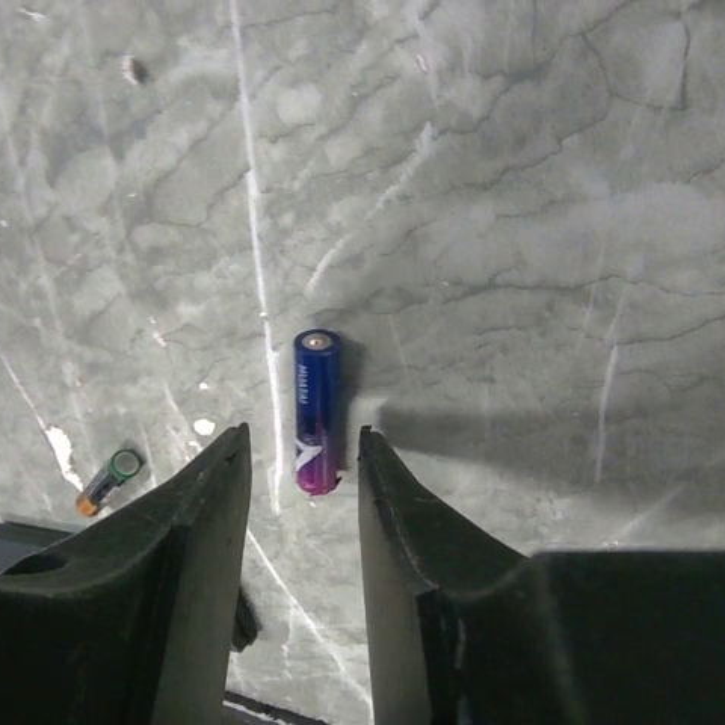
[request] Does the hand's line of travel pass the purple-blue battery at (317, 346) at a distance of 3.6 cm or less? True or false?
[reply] True.
